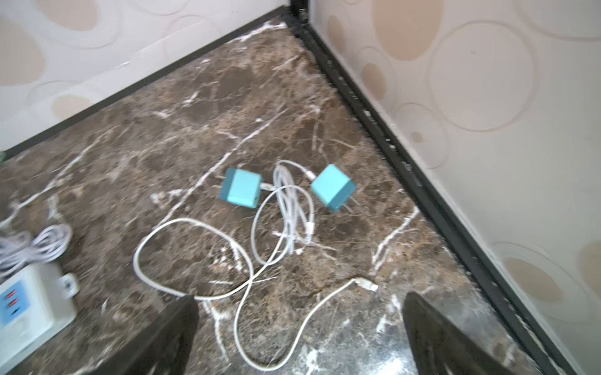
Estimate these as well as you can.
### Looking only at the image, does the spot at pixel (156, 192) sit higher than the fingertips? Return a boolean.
True.

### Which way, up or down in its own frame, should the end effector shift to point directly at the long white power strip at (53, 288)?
Down.

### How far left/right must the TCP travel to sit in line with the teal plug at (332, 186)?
0.040 m right.

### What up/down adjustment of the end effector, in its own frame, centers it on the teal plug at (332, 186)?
0.030 m down.

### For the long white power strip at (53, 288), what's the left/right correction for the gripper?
0.296 m left.

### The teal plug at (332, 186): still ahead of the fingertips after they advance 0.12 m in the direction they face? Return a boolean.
True

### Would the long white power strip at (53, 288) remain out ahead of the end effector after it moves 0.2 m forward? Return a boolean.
False

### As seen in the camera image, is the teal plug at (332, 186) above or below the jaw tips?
Above.

